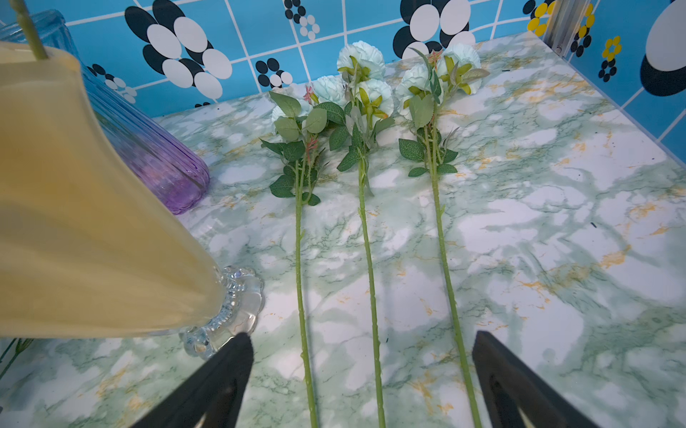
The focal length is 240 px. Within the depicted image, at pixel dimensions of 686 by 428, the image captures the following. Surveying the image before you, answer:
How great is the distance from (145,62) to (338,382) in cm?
66.3

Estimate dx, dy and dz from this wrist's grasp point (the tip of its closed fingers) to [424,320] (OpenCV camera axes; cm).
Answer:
(6.3, 4.7, 13.0)

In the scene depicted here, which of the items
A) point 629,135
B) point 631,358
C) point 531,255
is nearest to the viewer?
point 631,358

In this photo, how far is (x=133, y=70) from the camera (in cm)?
50.4

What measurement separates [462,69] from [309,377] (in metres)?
0.417

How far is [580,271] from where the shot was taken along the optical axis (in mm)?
226

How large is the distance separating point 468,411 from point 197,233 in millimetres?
365

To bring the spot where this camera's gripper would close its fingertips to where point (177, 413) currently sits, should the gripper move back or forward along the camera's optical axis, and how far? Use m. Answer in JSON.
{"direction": "back", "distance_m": 0.028}

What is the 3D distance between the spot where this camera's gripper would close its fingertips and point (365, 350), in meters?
0.143

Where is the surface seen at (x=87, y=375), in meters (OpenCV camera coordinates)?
(-0.281, 0.162, 0.251)

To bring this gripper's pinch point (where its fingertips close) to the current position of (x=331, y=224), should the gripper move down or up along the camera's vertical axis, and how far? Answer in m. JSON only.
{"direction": "up", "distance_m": 0.033}

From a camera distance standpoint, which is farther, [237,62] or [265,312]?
[237,62]

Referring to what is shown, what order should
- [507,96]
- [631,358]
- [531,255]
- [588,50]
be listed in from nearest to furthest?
[631,358] < [531,255] < [507,96] < [588,50]

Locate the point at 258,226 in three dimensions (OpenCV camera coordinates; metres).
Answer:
(-0.133, 0.021, 0.326)

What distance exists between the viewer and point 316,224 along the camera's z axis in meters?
0.310

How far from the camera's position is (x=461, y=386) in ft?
0.633

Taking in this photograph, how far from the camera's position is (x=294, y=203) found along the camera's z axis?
0.339 meters

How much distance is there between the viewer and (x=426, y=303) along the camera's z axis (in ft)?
0.765

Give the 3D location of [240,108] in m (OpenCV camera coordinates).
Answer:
(-0.254, -0.207, 0.525)

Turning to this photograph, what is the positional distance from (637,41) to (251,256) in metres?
0.618

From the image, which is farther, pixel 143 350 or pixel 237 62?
pixel 237 62

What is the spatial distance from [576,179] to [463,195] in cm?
12.9

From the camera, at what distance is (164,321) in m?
0.177

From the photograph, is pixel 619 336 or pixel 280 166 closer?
pixel 619 336

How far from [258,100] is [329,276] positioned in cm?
44.3

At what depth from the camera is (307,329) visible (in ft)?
0.782

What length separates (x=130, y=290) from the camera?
0.467 feet
